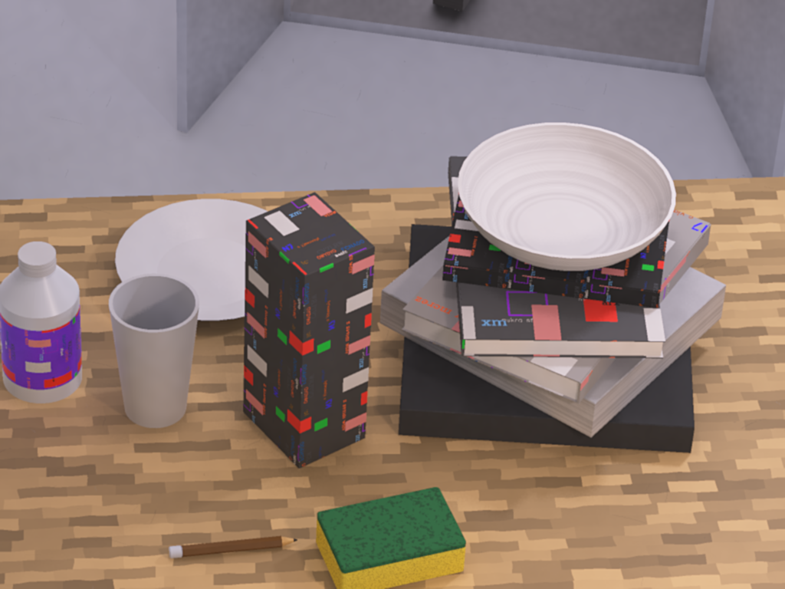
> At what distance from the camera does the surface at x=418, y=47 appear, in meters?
The surface at x=418, y=47 has a depth from the camera of 3.92 m.
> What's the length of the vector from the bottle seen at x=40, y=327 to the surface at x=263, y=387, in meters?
The segment joining the bottle seen at x=40, y=327 and the surface at x=263, y=387 has a length of 0.18 m.
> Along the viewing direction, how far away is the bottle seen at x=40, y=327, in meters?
The z-distance from the camera to the bottle seen at x=40, y=327 is 2.36 m.
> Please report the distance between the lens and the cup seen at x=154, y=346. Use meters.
The photo places the cup seen at x=154, y=346 at a depth of 2.32 m.
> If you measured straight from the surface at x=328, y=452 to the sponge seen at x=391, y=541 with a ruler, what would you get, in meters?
Measured in 3D, the distance from the surface at x=328, y=452 to the sponge seen at x=391, y=541 is 0.14 m.
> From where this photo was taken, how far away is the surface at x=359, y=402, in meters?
The camera is separated from the surface at x=359, y=402 by 2.36 m.
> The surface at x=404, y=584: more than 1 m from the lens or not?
yep
